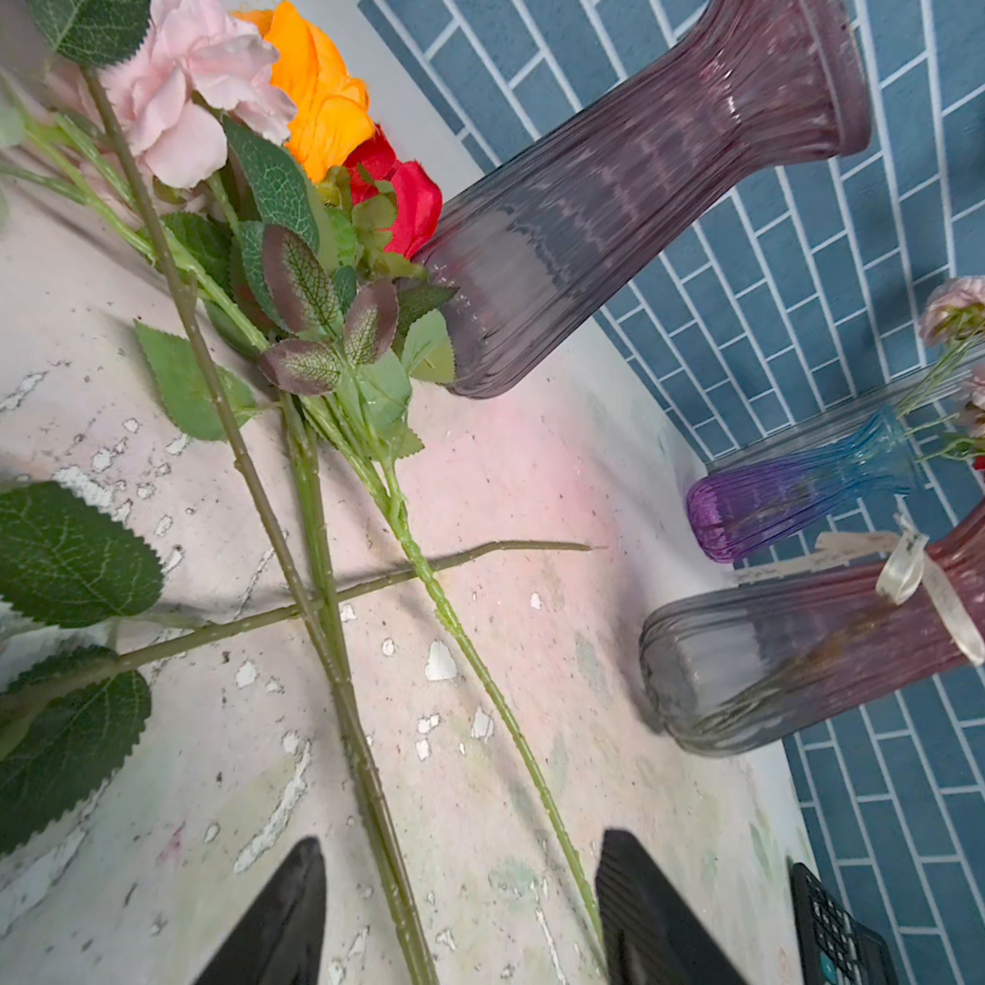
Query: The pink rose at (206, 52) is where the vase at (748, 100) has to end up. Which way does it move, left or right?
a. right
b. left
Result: b
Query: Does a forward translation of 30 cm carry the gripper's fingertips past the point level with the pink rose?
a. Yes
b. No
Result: a
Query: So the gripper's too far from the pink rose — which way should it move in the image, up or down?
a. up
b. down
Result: a
